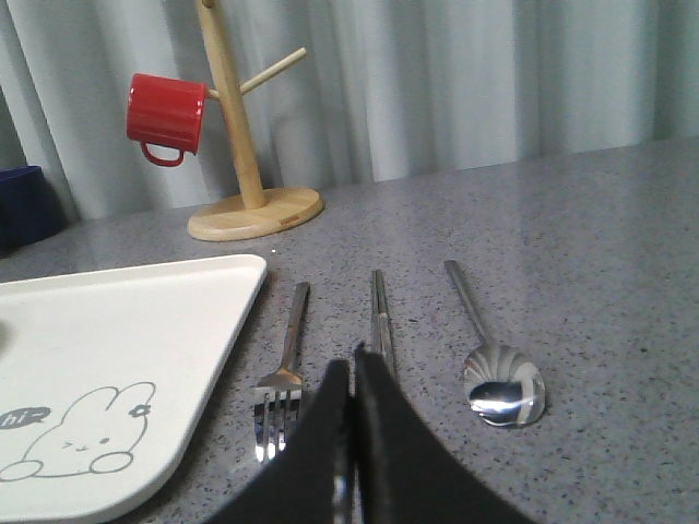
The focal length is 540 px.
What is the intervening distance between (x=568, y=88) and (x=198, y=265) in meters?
0.46

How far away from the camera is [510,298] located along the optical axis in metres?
0.35

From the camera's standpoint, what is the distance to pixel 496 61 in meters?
0.61

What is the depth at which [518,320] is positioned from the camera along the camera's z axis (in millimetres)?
322

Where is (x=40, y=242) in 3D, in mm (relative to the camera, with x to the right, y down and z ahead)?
(-352, -8, 626)

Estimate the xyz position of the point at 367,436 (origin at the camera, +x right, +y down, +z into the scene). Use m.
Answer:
(0.003, 0.029, 0.085)

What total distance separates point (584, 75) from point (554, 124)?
0.200ft

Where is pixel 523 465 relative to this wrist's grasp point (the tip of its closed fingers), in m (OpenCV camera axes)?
(0.069, 0.056, 0.104)

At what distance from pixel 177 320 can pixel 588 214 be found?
0.34 metres

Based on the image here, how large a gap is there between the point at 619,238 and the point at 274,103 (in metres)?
0.41

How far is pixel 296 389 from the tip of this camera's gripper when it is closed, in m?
0.16

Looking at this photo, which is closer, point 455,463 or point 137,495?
point 455,463

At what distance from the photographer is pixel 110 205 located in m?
0.70

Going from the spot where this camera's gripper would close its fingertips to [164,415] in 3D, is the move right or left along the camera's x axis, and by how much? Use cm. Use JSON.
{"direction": "left", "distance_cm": 9.8}

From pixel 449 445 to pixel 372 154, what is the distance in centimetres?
46.3

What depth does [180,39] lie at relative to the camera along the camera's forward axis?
609 millimetres

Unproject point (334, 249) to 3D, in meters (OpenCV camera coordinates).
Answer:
(-0.010, 0.000, 0.471)

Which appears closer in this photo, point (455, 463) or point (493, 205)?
point (455, 463)

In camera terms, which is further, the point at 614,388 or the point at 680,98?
the point at 680,98

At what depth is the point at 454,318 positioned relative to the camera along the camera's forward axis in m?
0.33

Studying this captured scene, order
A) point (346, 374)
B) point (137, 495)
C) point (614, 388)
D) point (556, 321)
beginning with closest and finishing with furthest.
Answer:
point (346, 374), point (137, 495), point (614, 388), point (556, 321)

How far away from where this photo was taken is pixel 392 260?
1.419 feet

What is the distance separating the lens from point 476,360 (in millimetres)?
272

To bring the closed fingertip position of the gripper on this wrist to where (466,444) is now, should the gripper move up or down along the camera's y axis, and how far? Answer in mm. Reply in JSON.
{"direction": "down", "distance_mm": 53}

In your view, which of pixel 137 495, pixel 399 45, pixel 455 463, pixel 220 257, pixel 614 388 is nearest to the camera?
pixel 455 463

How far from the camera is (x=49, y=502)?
0.778 ft

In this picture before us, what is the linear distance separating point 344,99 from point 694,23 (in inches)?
15.47
